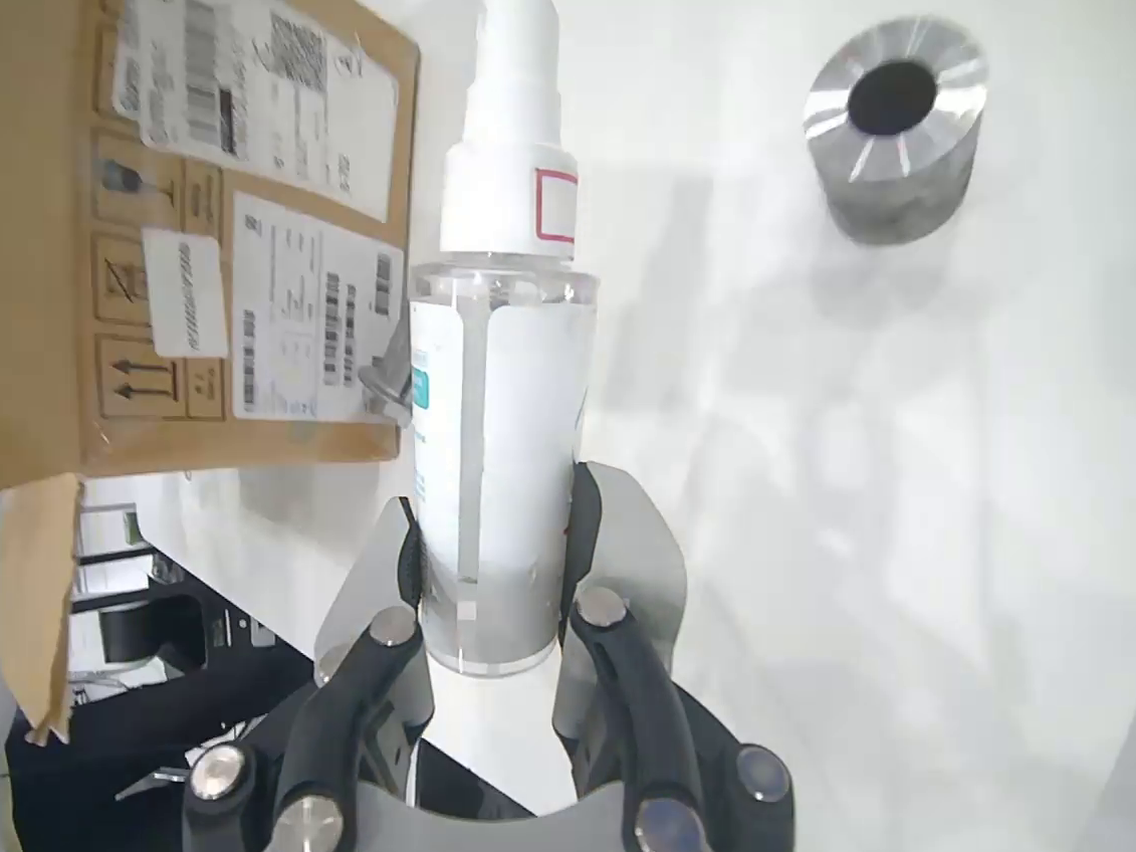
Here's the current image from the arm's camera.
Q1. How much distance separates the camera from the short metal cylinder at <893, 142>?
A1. approx. 108 mm

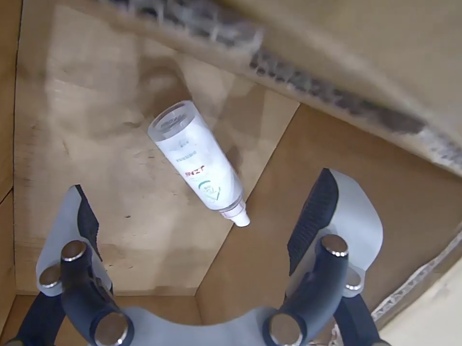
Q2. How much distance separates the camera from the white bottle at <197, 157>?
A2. approx. 174 mm

